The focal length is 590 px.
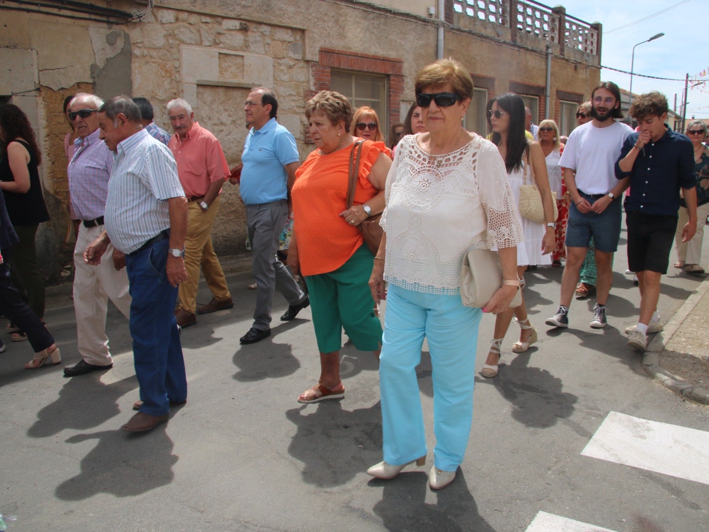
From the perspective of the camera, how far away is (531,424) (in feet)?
11.3

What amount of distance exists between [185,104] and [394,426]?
3.97 metres

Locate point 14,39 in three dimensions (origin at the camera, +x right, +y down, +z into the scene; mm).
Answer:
(-3883, -2584, 6819)

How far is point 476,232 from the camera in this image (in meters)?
2.60

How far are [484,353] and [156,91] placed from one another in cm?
582

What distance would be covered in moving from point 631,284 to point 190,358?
5236mm

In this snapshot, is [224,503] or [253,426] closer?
[224,503]

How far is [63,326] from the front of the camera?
579 cm

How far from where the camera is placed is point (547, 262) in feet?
15.5

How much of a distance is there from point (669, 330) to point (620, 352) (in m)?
0.78

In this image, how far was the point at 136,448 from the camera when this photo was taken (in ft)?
10.8

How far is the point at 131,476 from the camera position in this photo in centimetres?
300

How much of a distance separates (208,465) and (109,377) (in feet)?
5.52

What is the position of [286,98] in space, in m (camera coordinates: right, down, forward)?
(-1.10, -2.70, 9.52)

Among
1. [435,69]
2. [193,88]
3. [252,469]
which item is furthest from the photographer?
[193,88]

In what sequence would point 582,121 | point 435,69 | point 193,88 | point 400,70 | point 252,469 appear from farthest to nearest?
point 400,70, point 193,88, point 582,121, point 252,469, point 435,69

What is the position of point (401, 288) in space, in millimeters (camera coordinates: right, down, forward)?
(221, 103, 2741)

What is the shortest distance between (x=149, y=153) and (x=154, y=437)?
162cm

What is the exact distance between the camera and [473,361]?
2.76 meters

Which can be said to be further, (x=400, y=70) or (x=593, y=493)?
(x=400, y=70)

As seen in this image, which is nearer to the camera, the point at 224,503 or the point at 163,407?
the point at 224,503

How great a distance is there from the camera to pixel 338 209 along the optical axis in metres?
3.47

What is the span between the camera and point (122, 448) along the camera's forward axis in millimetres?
3318
